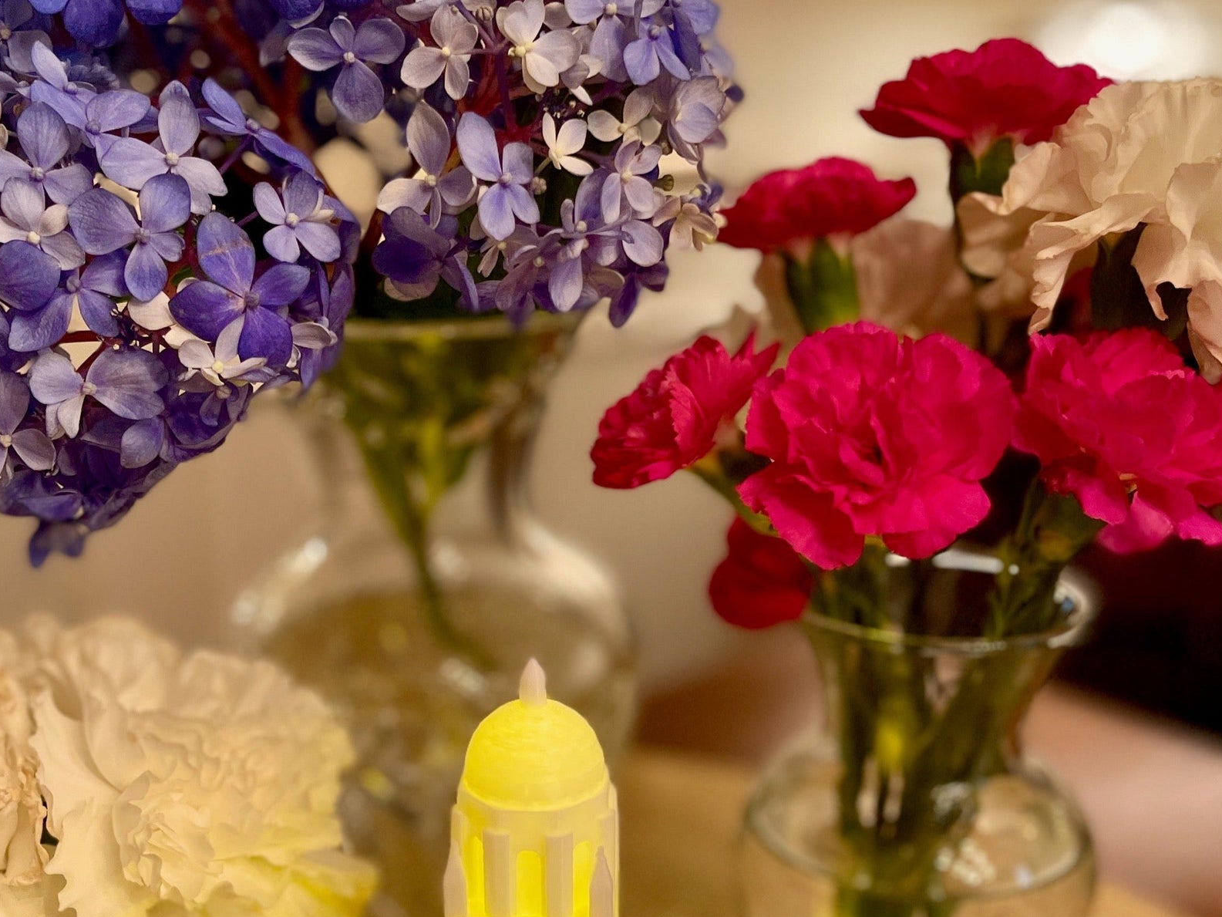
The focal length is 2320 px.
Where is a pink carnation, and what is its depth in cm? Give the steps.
Pixel: (874, 443)
Edge pixels: (739, 488), (1010, 398)
Size in pixels = √((1010 − 739)² + (488 − 398)²) = 286 px
Real size ≈ 5.2 cm
Depth = focal length × real size ÷ size in pixels = 2320 × 5.2 ÷ 286 = 42.2 cm
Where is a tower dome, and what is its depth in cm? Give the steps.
Pixel: (534, 752)
Edge pixels: (466, 755), (601, 750)
Size in pixels = √((601 − 466)² + (755 − 750)²) = 135 px
Real size ≈ 2.5 cm
Depth = focal length × real size ÷ size in pixels = 2320 × 2.5 ÷ 135 = 43.0 cm
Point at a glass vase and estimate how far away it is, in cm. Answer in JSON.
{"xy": [432, 608], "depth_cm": 57.1}
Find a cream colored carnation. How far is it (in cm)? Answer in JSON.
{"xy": [193, 812], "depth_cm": 45.5}
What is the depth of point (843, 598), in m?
0.485
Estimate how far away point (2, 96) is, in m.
0.420
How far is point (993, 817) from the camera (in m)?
0.524
